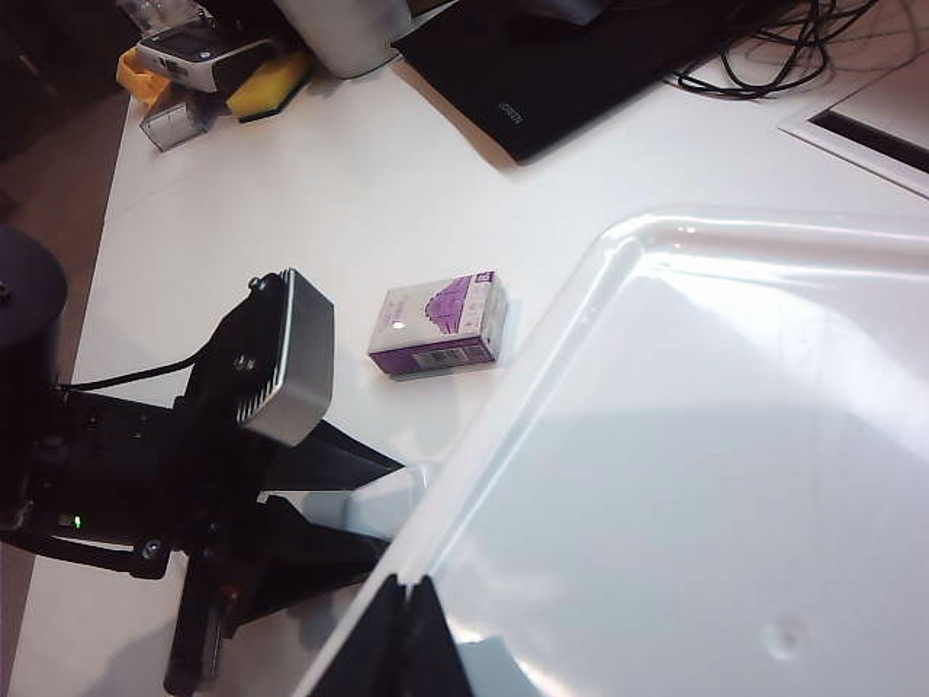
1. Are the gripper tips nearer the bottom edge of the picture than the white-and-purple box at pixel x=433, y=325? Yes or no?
yes
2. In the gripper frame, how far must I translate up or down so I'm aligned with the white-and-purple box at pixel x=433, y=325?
0.108 meters down
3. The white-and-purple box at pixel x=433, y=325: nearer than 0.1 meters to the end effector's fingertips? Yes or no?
no
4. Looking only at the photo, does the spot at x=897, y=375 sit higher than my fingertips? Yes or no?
yes
